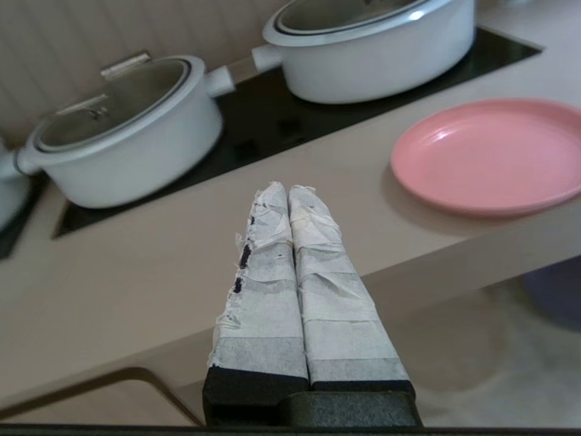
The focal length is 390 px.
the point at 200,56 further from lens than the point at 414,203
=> Yes.
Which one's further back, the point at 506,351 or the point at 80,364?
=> My answer is the point at 506,351.
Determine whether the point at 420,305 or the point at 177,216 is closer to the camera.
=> Going with the point at 420,305.
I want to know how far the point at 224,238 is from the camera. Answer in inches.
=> Somewhere near 19.3 in.
